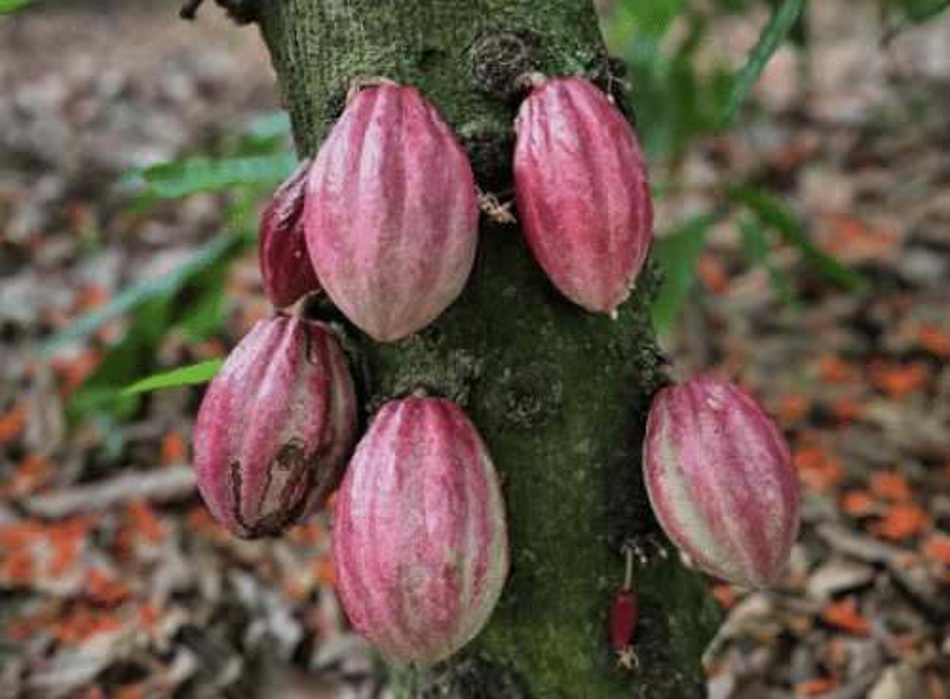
How far should the jaws open to grab the ribbed cacao pod at (420, 532)? In inches, please.
Answer:
The physical width of the ribbed cacao pod at (420, 532) comes out to 4.0 inches.
The ribbed cacao pod at (420, 532), length end to end? In inches, please.
Answer:
Along its longest axis, the ribbed cacao pod at (420, 532) measures 6.1 inches.
